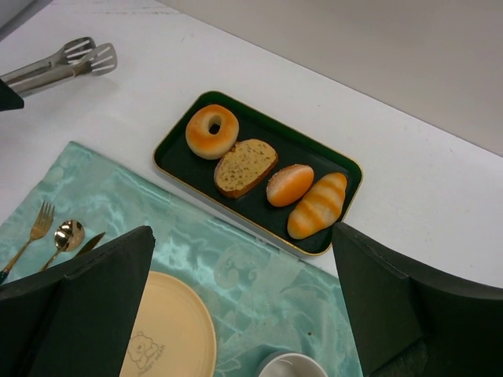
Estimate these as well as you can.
Q: How far do the fingertips need to slide left or right to match up with the yellow plate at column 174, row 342? Report lengths in centimeters.
A: About 9.8 centimetres to the left.
Q: 60 centimetres forward along the gripper axis — would that still leave it short of the dark tray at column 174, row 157?
A: No.
Q: How far is the dark tray laterally from where the fingertips are? Report lengths in centimeters.
A: From here, 12.4 centimetres to the left.
Q: Range to the yellow plate? Report lengths in centimeters.
A: The yellow plate sits about 40.4 centimetres away.
Q: How long is a straight line from the fingertips to the orange bread roll at column 318, row 210? Report lengths in centimeters.
A: It measures 32.4 centimetres.
